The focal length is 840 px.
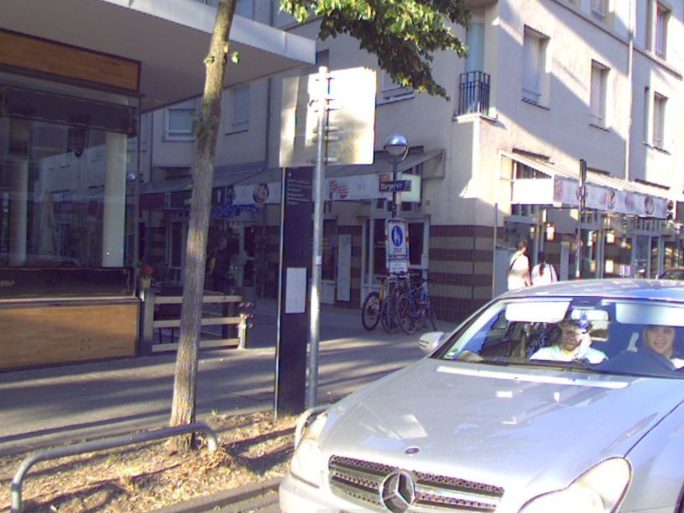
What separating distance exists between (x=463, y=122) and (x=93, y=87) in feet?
31.6

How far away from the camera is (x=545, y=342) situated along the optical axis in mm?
5733

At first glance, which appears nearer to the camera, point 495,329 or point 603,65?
point 495,329

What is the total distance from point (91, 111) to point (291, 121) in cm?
364

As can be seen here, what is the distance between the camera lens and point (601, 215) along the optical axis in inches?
931

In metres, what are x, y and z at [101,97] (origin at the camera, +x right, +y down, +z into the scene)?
(-2.90, -1.83, 9.83)

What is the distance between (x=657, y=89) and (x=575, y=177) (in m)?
9.84

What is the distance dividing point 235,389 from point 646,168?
20.0 m

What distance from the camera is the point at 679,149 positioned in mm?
28036

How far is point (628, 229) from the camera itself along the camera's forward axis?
24376 millimetres

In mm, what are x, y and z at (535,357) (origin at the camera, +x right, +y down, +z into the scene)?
(1078, 550, 4792)

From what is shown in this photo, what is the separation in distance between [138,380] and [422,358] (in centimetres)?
478

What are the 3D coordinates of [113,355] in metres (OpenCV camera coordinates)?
(-2.80, 1.16, 10.02)

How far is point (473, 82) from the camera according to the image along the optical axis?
18.5 m

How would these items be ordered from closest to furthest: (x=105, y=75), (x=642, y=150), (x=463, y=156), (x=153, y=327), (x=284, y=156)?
(x=284, y=156), (x=105, y=75), (x=153, y=327), (x=463, y=156), (x=642, y=150)

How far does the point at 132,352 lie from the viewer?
1026cm

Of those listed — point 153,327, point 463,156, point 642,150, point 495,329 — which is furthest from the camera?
point 642,150

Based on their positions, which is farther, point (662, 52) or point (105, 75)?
point (662, 52)

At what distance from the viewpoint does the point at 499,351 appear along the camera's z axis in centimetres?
559

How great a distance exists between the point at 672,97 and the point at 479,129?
1275 cm

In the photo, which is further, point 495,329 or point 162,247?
point 162,247

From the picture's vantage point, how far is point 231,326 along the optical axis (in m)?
12.1

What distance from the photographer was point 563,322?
18.4 ft
